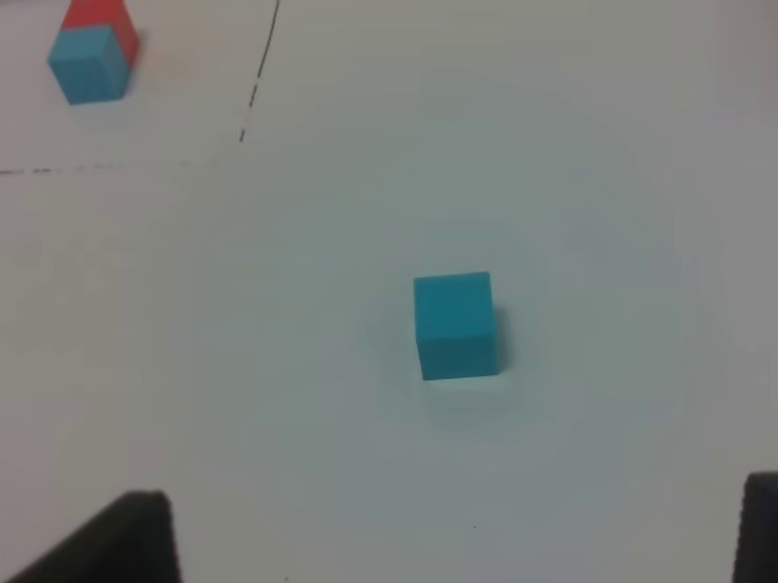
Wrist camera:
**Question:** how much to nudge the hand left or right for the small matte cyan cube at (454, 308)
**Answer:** About 22mm to the right, I think.

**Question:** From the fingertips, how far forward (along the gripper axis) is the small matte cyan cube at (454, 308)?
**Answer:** 284mm.

